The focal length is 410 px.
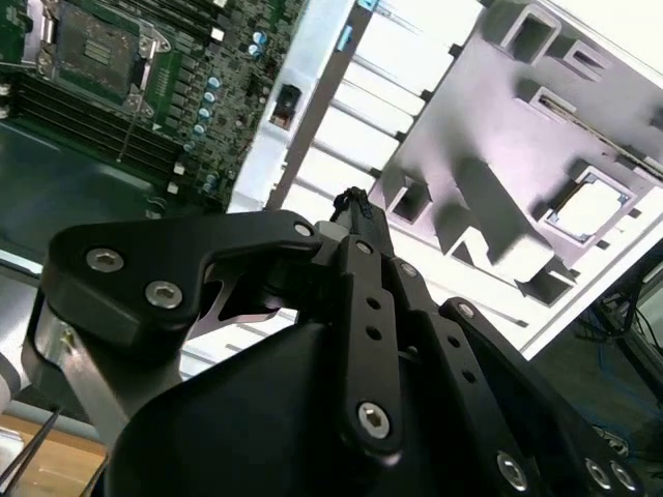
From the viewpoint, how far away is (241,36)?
0.31 meters

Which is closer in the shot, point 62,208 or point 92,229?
point 92,229

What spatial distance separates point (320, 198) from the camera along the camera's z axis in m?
0.40

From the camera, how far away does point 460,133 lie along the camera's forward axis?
1.148ft

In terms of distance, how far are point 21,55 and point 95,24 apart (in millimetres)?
73

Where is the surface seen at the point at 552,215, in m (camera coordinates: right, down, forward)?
(0.203, -0.027, 0.371)

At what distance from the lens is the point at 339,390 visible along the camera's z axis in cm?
6.8

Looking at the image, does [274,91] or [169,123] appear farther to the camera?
[169,123]

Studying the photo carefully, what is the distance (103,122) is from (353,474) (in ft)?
1.22

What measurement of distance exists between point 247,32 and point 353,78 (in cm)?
9.0

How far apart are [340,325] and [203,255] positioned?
0.109 ft

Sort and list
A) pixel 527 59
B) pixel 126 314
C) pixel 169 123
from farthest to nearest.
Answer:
pixel 169 123
pixel 527 59
pixel 126 314

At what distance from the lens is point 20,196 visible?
0.29m

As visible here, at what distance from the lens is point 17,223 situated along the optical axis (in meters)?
0.27

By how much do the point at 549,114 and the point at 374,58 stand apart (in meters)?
0.14

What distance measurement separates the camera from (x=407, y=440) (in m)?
0.07

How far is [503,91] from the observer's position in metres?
0.33

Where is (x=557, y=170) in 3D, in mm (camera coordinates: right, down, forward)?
(202, -67, 362)

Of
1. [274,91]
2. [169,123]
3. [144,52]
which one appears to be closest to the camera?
[274,91]

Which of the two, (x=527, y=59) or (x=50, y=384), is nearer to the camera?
(x=50, y=384)

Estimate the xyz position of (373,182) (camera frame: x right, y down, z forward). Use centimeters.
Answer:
(4.0, -5.8, 38.5)

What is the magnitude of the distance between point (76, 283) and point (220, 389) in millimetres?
31

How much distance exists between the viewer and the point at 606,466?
0.273ft
